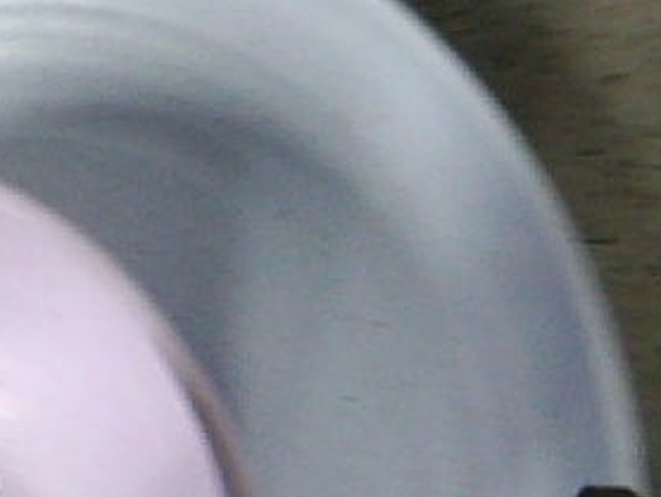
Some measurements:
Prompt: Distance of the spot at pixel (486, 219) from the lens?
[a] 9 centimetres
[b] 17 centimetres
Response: b

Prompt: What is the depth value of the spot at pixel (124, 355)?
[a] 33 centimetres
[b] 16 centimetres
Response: b

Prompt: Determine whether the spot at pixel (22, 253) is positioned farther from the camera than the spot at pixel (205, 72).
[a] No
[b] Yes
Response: a

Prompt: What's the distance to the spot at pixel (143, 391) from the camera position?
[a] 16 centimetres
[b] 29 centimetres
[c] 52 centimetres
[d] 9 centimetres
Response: a

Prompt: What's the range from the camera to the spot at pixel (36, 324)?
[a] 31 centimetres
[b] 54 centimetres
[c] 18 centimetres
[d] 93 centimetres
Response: c

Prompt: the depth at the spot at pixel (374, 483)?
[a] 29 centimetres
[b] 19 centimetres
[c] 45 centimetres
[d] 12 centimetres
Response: b

